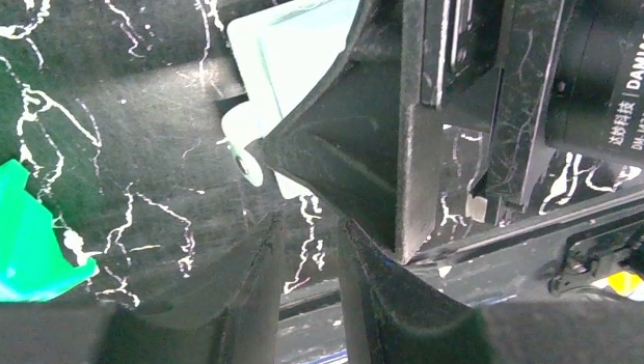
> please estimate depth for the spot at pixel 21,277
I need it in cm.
16.6 cm
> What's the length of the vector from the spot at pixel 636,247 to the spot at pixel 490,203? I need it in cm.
38.8 cm
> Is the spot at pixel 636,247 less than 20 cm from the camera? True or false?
false
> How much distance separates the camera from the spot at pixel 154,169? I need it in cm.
23.5 cm
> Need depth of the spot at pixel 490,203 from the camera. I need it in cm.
13.4 cm
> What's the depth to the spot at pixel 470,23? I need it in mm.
103 mm
